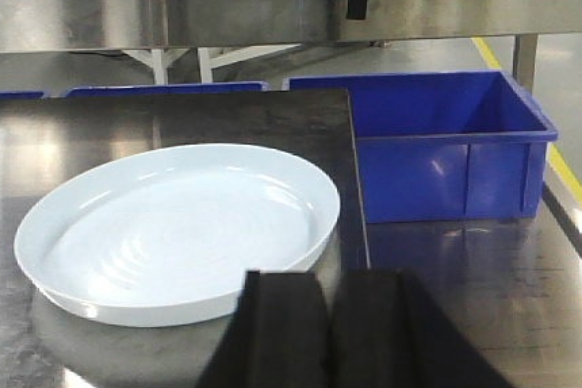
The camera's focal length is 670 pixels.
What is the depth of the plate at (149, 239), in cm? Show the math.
True span ≈ 17.4 cm
Endpoints: (19, 262), (338, 208)
Apparent span = √((338 - 19)² + (262 - 208)²) = 324 px
Depth = focal length · true span / apparent span = 670 · 17.4 / 324 = 36.0 cm
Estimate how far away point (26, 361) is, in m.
0.308
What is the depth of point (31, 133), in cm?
55.9
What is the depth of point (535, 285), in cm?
98.2
